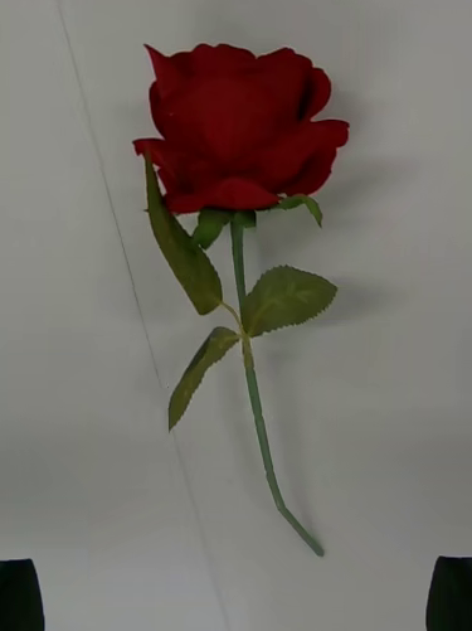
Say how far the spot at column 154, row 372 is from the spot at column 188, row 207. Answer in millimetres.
Approximately 136 millimetres
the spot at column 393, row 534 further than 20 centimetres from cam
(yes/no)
Yes
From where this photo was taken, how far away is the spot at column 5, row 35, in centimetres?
Approximately 25 centimetres
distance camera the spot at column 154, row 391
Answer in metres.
Approximately 0.31 metres
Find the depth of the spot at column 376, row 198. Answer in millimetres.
Approximately 241 millimetres
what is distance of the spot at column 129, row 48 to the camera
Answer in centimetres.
Approximately 24 centimetres
